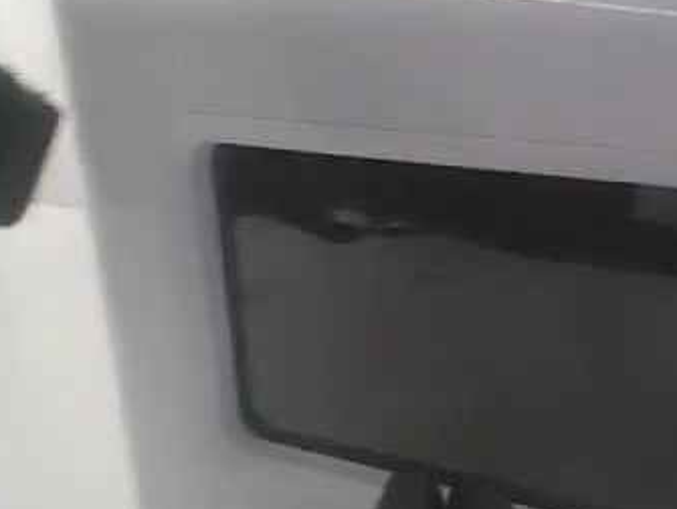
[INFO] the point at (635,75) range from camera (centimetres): 26.6
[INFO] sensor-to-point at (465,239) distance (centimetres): 32.1
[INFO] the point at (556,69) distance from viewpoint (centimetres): 27.8
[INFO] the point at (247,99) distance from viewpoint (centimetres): 34.1
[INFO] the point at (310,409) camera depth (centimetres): 39.0
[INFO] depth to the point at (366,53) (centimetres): 31.0
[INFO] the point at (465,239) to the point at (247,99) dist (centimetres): 8.8
